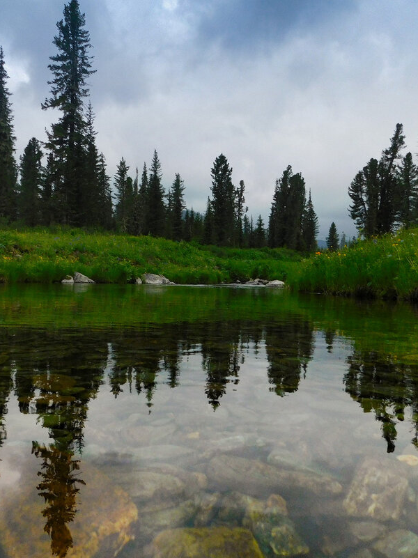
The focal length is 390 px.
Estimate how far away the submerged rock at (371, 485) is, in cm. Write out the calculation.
Opposite edges: (346, 492), (409, 492)
Physical span ≈ 17.1 cm
Apparent span = 409 − 346 = 63 px
Depth = focal length × physical span / apparent span = 390 × 17.1 / 63 = 105.9 cm
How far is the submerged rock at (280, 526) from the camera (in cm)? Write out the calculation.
Opposite edges: (254, 498), (285, 557)
Physical span ≈ 15.7 cm
Apparent span = √((285 − 254)² + (557 − 498)²) = 67 px
Depth = focal length × physical span / apparent span = 390 × 15.7 / 67 = 91.4 cm
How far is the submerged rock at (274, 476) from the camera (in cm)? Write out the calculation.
Opposite edges: (207, 466), (342, 492)
Physical span ≈ 39.6 cm
Apparent span = √((342 − 207)² + (492 − 466)²) = 137 px
Depth = focal length × physical span / apparent span = 390 × 39.6 / 137 = 112.7 cm
